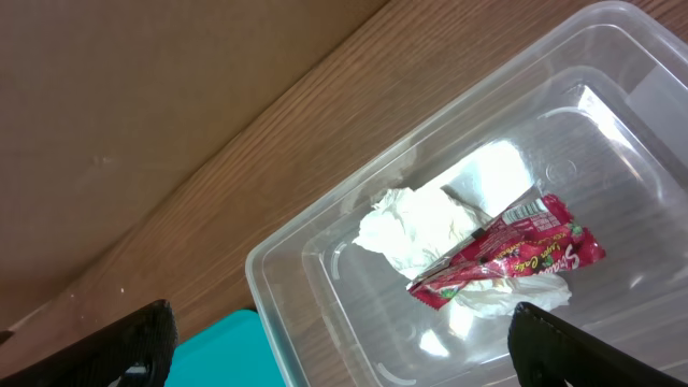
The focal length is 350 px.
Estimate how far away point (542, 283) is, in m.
0.26
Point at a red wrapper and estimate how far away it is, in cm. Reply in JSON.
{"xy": [533, 242], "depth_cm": 24.8}
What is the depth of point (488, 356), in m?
0.30
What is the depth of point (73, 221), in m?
0.48
